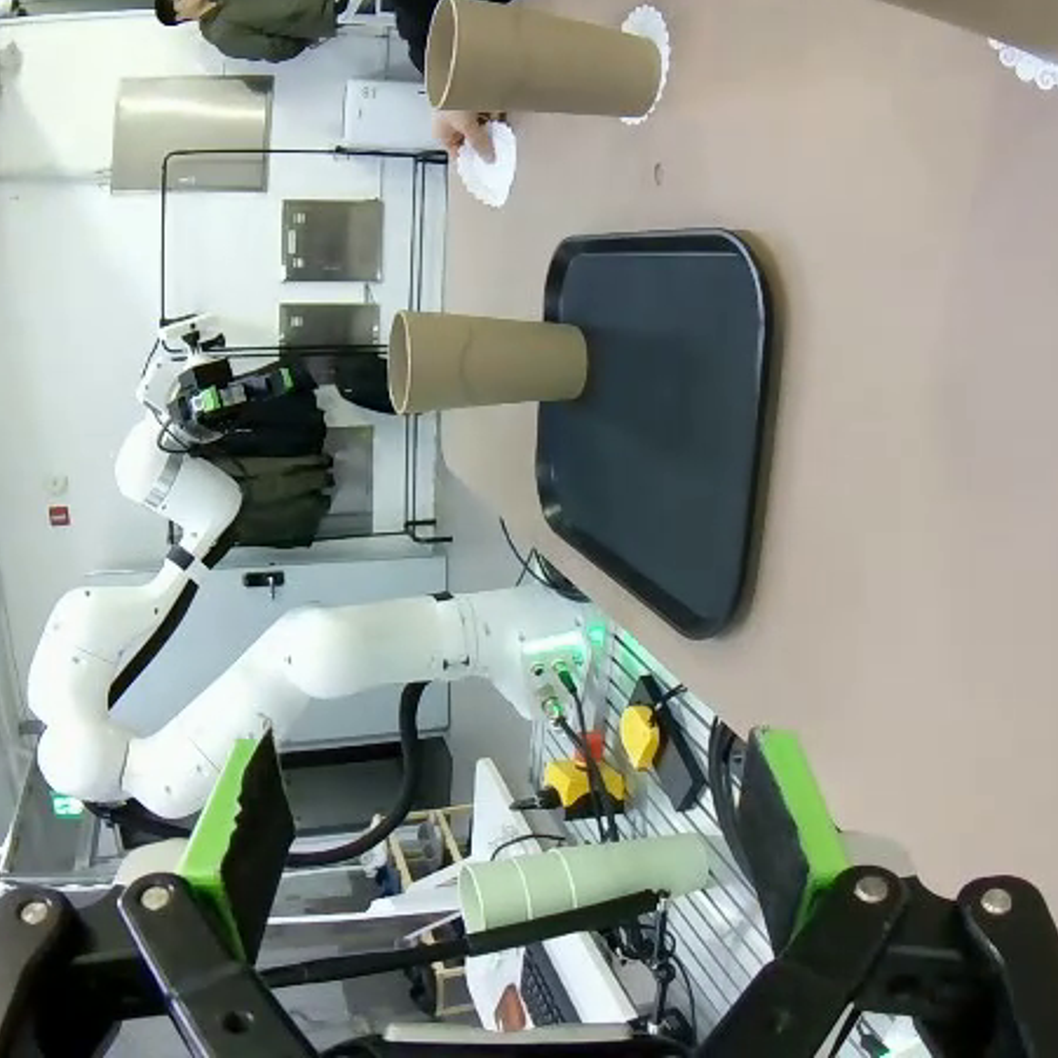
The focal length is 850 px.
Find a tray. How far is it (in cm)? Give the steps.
Pixel: (665, 425)
Opposite edges: (647, 606), (666, 231)
Size in pixels = √((666 - 647)² + (606 - 231)²) = 375 px
Physical size ≈ 26.5 cm
Distance from the camera = focal length × physical size / size in pixels = 850 × 26.5 / 375 = 60.1 cm
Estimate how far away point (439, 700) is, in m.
4.831
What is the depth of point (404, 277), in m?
4.321
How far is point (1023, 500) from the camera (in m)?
0.303
